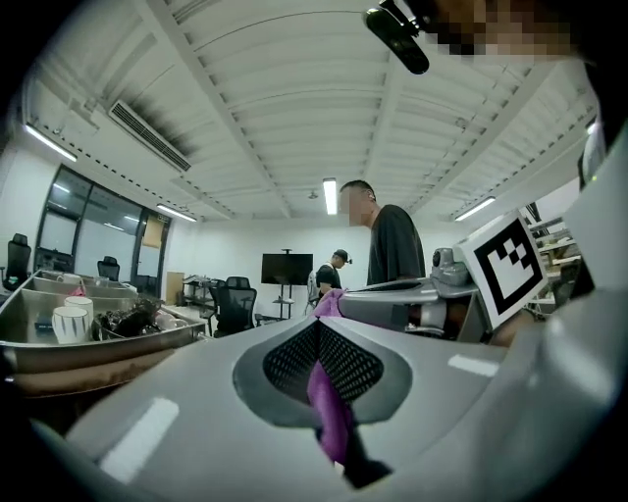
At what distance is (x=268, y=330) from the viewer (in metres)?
0.080

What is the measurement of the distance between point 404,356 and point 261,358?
64 millimetres

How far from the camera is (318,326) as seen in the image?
0.097m

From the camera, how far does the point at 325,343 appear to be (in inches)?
3.66

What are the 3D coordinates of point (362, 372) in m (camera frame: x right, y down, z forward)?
(0.025, 0.067, 0.061)

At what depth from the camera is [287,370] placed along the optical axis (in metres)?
0.071

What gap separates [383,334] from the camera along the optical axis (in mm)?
71

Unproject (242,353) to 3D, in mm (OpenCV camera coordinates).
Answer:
(-33, 51, 56)

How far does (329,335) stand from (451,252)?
0.518 feet

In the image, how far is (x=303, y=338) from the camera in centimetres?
8.5

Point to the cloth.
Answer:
(330,417)

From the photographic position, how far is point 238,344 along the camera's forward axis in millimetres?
63

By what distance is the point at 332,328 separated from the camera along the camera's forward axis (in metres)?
0.086
